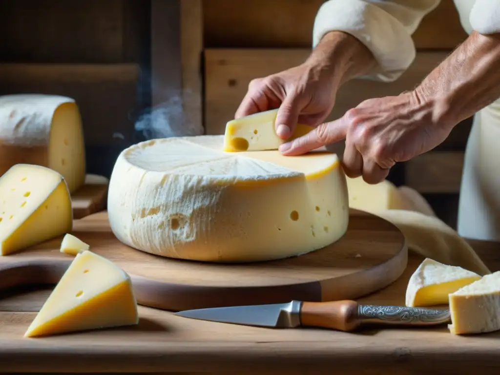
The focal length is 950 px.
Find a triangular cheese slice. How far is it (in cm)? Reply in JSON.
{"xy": [87, 298], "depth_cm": 90.0}
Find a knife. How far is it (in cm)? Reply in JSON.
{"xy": [321, 314], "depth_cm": 90.4}
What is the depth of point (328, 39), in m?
1.286
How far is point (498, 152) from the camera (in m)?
1.310
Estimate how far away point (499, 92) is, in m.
1.047
